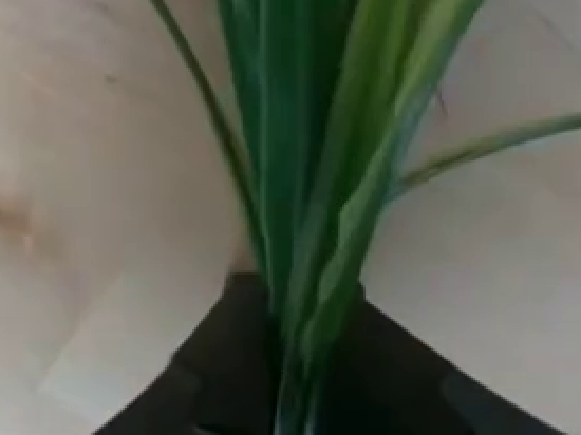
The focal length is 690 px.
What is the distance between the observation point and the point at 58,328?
0.112 meters

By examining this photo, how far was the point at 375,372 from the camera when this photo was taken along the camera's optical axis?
0.074 metres

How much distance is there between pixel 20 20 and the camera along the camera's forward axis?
0.092 metres

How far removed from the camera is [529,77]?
99mm

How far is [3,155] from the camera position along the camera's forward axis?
0.100 metres

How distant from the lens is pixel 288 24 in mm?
85

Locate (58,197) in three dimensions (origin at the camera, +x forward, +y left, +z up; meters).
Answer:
(0.103, 0.036, 0.003)

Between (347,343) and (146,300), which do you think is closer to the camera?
(347,343)

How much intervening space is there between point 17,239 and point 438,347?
0.070m

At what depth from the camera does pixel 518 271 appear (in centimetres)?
11.1

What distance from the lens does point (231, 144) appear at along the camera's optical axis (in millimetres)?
100

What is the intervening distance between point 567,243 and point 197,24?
65 millimetres

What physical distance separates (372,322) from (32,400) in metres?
0.066

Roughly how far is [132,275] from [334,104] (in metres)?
0.044

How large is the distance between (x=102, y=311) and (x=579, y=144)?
7.8cm

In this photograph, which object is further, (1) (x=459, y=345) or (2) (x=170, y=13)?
(1) (x=459, y=345)

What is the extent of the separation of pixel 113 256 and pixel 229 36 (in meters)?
0.040

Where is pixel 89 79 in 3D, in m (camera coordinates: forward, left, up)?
(0.096, 0.029, 0.020)

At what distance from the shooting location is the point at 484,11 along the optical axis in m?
0.095

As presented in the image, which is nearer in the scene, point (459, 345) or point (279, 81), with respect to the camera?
point (279, 81)

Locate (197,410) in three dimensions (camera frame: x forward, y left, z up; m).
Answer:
(0.064, 0.009, -0.018)
